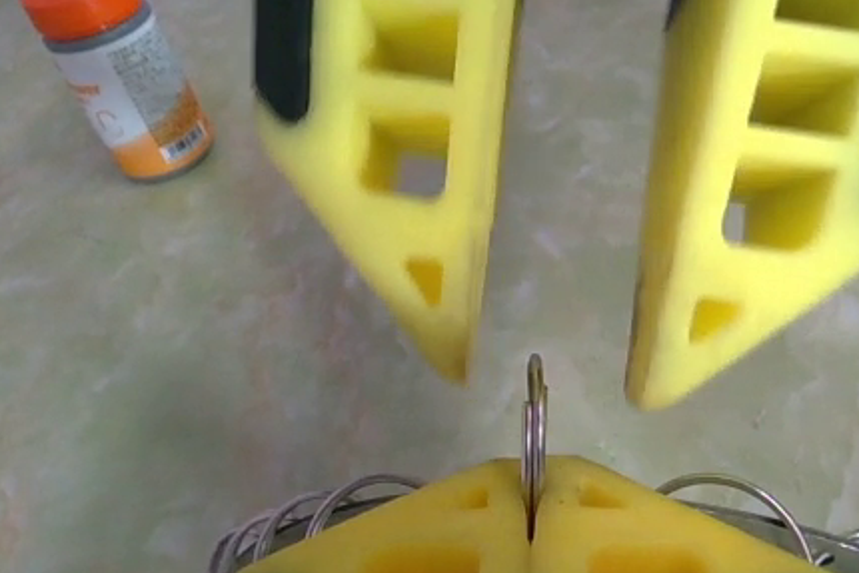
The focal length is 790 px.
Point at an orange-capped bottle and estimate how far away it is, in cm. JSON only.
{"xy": [88, 8], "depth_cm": 36.7}
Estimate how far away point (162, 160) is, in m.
0.419
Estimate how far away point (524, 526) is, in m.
0.074
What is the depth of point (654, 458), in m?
0.265
